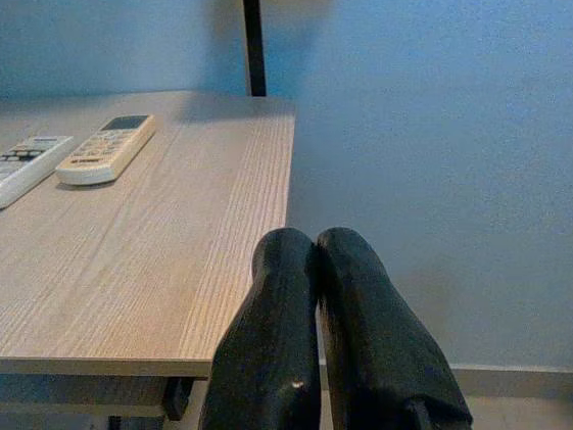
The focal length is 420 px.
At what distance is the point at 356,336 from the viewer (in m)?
0.063

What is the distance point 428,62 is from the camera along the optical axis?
0.553m

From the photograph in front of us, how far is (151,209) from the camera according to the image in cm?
31.5

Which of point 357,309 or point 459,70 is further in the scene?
point 459,70

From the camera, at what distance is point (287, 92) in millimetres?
582

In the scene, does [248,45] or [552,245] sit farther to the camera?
[552,245]

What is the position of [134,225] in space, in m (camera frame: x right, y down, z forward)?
(-0.109, 0.007, 0.297)

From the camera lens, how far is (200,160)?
15.33 inches

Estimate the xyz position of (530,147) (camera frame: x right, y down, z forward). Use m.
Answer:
(0.359, -0.099, 0.612)

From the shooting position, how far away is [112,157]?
35.7 centimetres

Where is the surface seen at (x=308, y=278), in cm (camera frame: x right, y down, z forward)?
(0.4, 1.2, 8.0)

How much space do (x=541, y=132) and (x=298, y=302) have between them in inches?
25.86

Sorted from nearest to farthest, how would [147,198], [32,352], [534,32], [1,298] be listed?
1. [32,352]
2. [1,298]
3. [147,198]
4. [534,32]

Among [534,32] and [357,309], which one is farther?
[534,32]

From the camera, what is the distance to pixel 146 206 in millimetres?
318

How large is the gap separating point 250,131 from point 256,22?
16.4 cm

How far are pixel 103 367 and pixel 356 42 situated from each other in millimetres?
488

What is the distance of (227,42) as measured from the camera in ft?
1.812

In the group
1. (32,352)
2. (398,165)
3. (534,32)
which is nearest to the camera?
(32,352)

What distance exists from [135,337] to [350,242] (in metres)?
0.158

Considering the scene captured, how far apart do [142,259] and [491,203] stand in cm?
58.4

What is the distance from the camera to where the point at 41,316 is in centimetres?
22.4

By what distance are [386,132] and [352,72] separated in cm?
10.2
